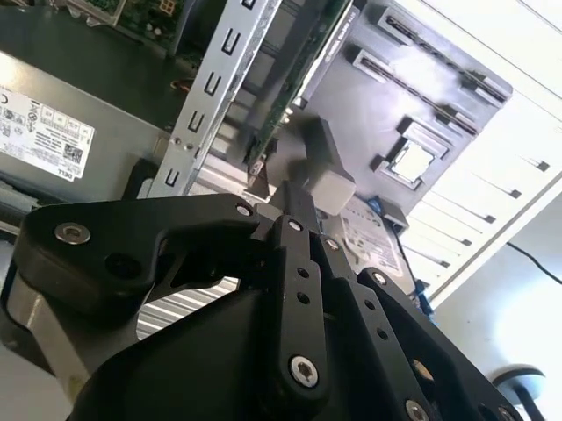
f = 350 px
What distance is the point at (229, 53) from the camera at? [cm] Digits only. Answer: 16.6
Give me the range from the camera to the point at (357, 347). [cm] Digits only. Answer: 7.8
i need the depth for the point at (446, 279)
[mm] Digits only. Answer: 465
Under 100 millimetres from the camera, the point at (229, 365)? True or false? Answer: True.
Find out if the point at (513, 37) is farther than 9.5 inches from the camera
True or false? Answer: True.
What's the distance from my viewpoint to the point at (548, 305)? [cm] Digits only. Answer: 155.3
